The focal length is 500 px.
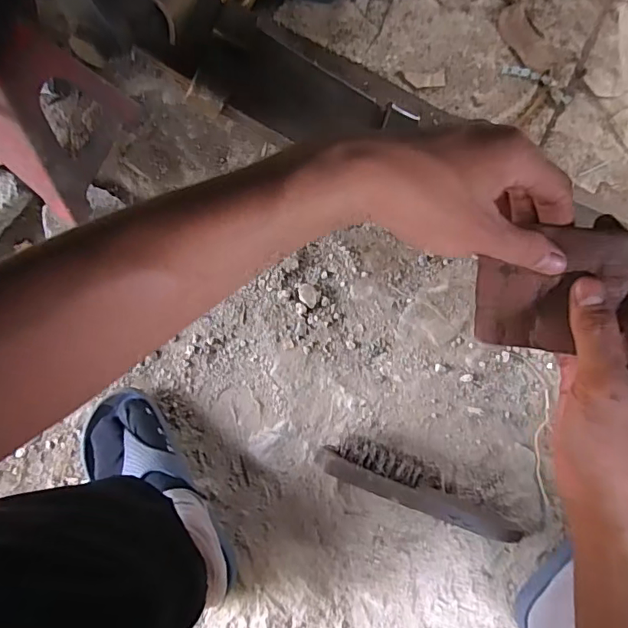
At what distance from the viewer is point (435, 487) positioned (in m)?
0.605

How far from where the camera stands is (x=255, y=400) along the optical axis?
607 mm

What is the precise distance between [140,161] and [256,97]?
33.7 cm

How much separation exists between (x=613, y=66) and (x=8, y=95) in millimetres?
773

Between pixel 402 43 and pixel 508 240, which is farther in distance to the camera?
pixel 402 43

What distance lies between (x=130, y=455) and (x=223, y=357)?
156 millimetres

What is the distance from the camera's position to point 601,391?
10.45 inches

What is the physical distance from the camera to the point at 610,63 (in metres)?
0.729

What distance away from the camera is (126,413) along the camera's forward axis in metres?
0.554

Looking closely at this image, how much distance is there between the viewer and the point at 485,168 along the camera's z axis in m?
0.235

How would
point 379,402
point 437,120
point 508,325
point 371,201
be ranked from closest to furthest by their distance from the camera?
1. point 371,201
2. point 508,325
3. point 379,402
4. point 437,120

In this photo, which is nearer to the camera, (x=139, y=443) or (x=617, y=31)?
(x=139, y=443)

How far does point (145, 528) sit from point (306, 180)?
0.855ft

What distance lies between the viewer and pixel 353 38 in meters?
0.682

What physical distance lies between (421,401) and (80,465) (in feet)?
1.364

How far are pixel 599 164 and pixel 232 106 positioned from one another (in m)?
0.571

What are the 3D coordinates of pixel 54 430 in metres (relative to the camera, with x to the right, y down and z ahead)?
(-0.310, 0.140, 0.578)

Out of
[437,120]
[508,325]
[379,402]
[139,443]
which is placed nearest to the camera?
[508,325]

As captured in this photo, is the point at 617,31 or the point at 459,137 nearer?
the point at 459,137

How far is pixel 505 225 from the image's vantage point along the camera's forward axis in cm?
25.2

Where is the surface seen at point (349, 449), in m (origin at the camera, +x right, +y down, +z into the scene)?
(0.038, 0.151, 0.569)

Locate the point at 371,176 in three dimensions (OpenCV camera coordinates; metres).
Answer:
(0.024, -0.059, 0.215)

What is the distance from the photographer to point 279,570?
0.573 m
